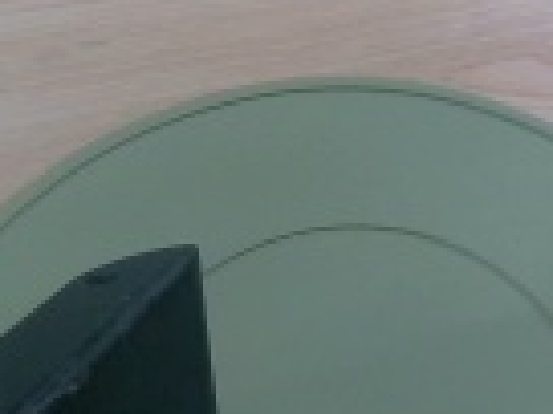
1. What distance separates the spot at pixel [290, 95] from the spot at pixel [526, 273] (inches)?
2.5
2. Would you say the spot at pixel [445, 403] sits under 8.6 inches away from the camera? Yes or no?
Yes.
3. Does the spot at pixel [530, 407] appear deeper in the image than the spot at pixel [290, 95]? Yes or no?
No.
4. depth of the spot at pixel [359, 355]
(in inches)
6.3
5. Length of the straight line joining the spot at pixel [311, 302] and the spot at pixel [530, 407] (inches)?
1.8
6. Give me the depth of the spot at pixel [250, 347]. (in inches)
6.4
